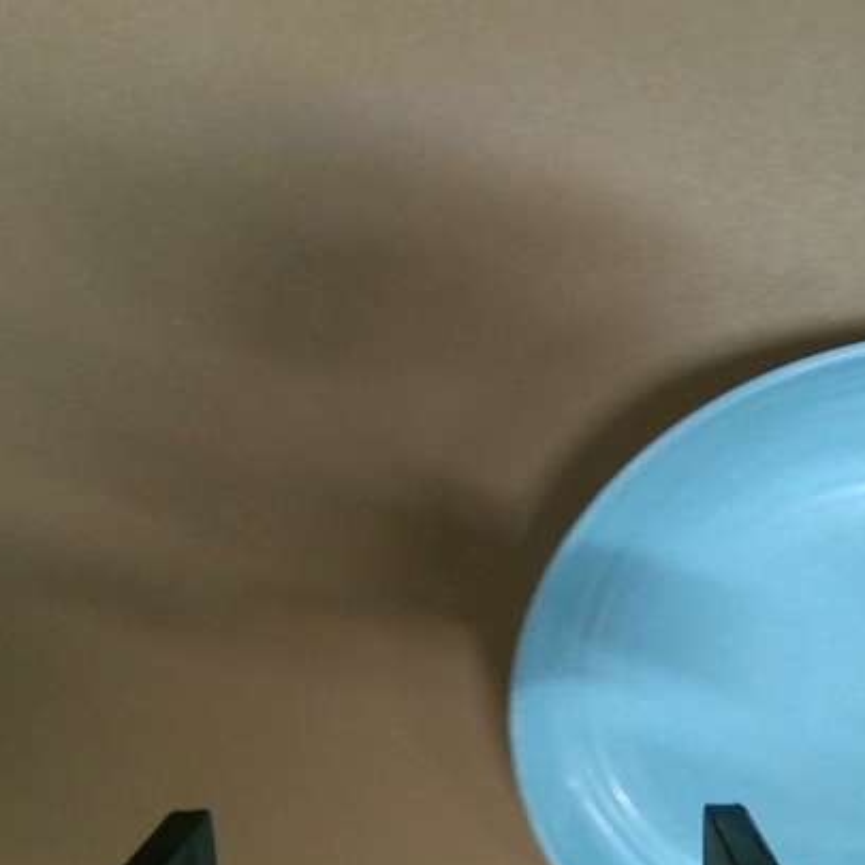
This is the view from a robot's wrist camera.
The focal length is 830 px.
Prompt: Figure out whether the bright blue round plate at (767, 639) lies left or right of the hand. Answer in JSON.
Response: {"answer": "right"}

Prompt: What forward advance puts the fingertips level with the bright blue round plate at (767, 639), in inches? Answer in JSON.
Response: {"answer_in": 2.2}

